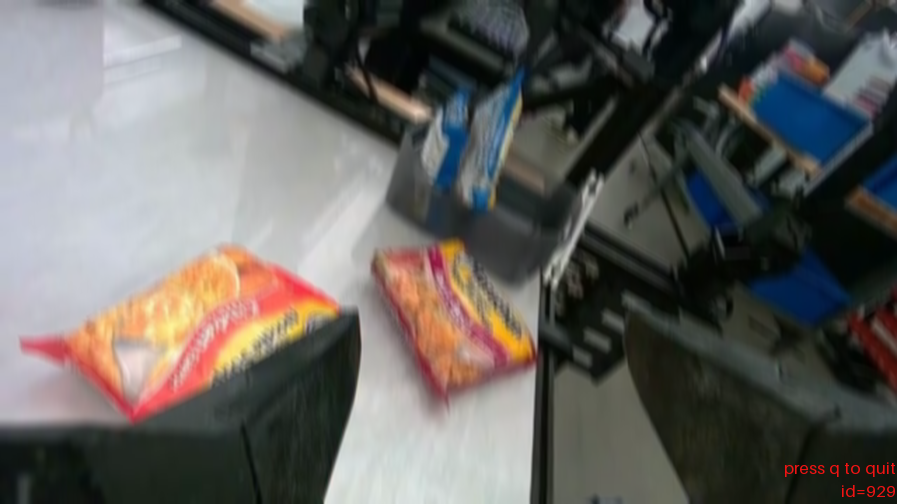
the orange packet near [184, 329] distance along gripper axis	12.6 cm
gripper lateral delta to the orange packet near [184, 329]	16.1 cm left
